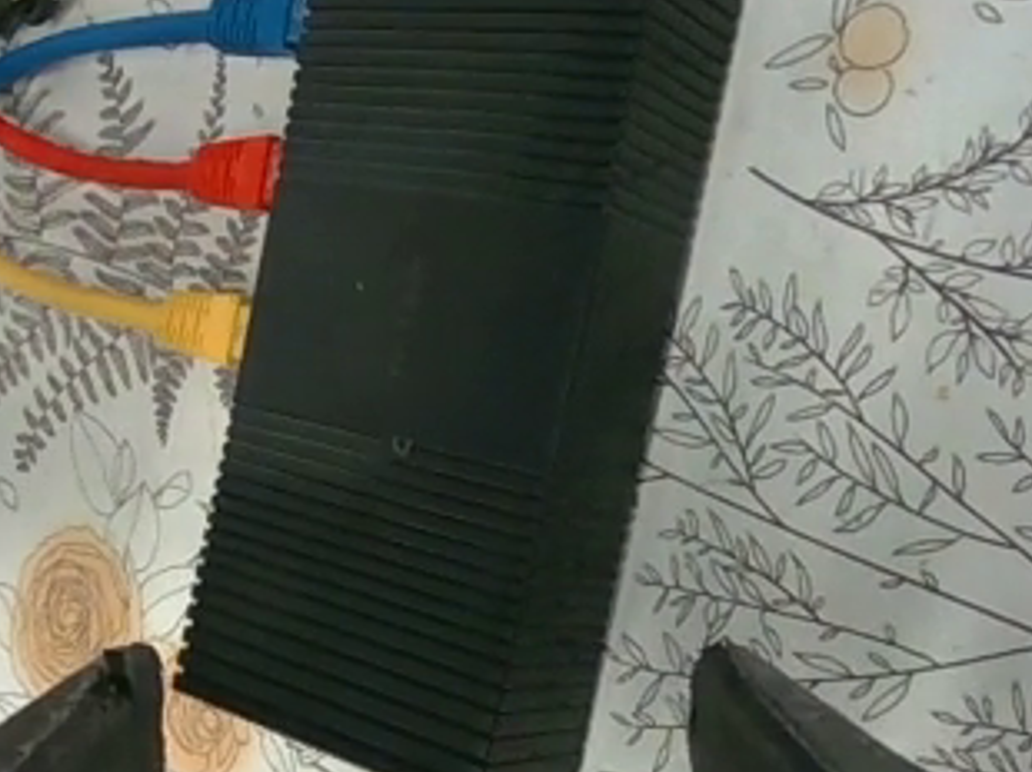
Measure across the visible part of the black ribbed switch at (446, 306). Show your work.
True size ≈ 6.8 cm
Opposite edges: (263, 268), (663, 352)
Size in pixels = √((663 - 263)² + (352 - 268)²) = 409 px
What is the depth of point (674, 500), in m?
0.223
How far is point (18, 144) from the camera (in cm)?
30.4
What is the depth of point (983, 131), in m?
0.198
